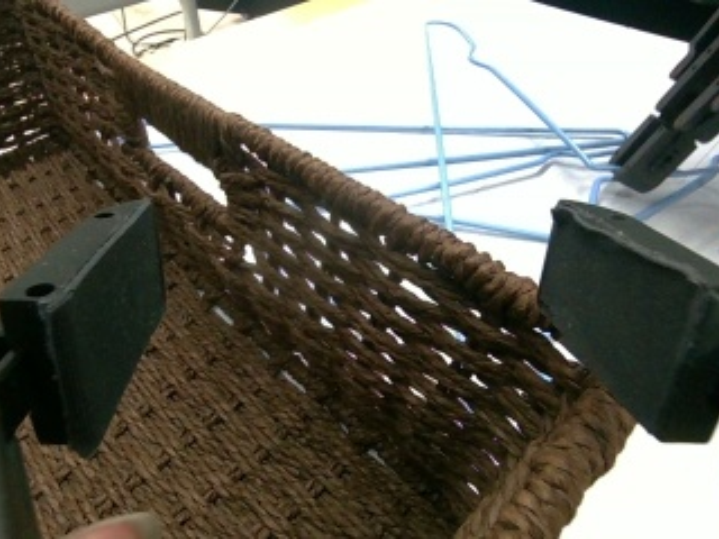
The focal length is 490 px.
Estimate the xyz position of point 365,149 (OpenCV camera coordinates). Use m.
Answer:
(0.003, -0.089, 0.362)

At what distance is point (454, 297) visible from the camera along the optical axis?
0.129 m

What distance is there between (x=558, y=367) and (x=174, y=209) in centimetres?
18.7

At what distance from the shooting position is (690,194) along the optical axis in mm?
343

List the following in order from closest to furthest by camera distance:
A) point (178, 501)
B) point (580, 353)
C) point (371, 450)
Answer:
1. point (580, 353)
2. point (178, 501)
3. point (371, 450)

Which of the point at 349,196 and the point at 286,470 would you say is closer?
the point at 349,196

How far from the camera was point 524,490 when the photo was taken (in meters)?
0.082

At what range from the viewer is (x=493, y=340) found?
12.4 centimetres

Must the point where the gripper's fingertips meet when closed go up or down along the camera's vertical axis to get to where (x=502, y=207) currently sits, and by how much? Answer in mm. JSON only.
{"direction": "up", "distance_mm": 35}

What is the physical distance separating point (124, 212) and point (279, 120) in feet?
1.033

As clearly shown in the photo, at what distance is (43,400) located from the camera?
6.7 centimetres

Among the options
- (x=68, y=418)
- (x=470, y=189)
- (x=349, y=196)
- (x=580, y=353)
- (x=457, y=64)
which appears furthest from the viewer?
(x=457, y=64)

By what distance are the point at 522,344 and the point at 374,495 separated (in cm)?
10.4

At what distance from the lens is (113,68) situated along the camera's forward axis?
8.43 inches

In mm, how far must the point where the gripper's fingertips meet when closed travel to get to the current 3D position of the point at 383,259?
35

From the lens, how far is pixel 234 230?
0.199 meters

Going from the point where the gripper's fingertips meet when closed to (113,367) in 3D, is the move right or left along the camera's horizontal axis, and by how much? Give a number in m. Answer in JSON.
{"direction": "left", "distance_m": 0.037}

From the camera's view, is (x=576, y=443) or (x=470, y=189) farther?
(x=470, y=189)

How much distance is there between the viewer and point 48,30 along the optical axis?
25.7 centimetres

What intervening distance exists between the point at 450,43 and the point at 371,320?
16.89 inches

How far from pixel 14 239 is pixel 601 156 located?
39.7 centimetres

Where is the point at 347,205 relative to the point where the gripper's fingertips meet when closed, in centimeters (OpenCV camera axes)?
(0.0, -1.4, 3.5)

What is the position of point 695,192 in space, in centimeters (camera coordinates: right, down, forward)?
(22.5, -5.2, 34.5)

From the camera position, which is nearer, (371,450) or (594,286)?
(594,286)

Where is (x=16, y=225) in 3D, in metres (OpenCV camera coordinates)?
(-0.209, -0.027, 0.280)

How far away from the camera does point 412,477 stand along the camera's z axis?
193 millimetres

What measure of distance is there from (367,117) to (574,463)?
1.136ft
